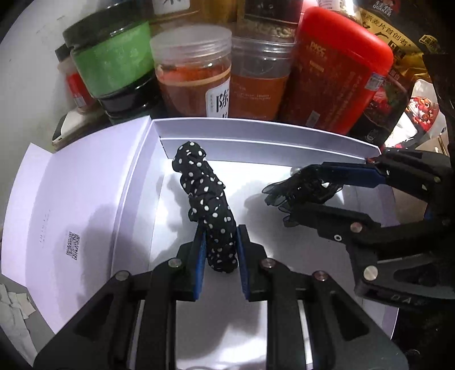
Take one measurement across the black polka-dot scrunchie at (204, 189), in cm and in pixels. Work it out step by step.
Real size ~ 2.6 cm
Edge pixels: (188, 213), (226, 201)
Size in pixels = sqrt((226 - 188)**2 + (213 - 201)**2) = 40 px
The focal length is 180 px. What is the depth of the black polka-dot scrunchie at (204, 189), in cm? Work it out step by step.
Distance = focal length * real size / size in pixels = 180 * 2.6 / 40 = 11.7 cm
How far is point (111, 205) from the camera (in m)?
0.096
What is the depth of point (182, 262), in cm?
7.9
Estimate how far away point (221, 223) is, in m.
0.110
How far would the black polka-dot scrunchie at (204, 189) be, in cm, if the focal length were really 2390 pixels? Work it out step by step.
Distance = focal length * real size / size in pixels = 2390 * 2.6 / 40 = 155.3 cm
